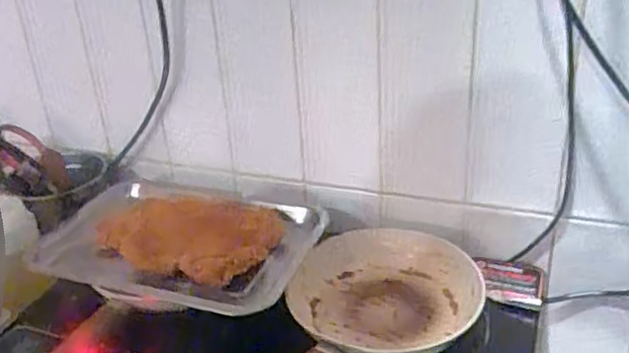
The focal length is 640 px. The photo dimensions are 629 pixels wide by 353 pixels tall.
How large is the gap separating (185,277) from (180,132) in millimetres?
400

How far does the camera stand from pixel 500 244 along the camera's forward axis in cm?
77.7

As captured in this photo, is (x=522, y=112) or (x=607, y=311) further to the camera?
(x=522, y=112)

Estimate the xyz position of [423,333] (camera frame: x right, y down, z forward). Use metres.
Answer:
(0.110, 0.158, 0.649)

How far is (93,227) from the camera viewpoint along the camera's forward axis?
77.5 cm

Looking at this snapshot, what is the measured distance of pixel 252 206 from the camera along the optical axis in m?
0.777

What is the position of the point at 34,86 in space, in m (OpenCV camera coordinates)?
(-0.410, -0.132, 0.942)

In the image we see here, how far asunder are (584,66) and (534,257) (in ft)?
0.744

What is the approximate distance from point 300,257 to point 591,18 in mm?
408

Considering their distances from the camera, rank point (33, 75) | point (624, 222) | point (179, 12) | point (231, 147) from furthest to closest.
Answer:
point (231, 147)
point (33, 75)
point (179, 12)
point (624, 222)

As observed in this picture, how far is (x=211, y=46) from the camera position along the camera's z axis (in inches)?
34.57

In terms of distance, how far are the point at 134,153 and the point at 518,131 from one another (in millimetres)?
564

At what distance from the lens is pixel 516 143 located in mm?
976

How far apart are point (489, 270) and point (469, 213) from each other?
0.072 metres

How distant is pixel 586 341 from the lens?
0.792 metres

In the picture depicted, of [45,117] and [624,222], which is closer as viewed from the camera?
[624,222]

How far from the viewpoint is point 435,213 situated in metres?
0.787

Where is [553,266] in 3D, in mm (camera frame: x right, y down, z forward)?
(281, 106, 757)

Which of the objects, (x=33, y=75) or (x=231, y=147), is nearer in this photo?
(x=33, y=75)

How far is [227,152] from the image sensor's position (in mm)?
1060

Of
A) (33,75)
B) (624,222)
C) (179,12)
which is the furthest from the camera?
(33,75)

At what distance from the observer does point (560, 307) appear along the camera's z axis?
2.545 ft

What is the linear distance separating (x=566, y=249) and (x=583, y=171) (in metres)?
0.092
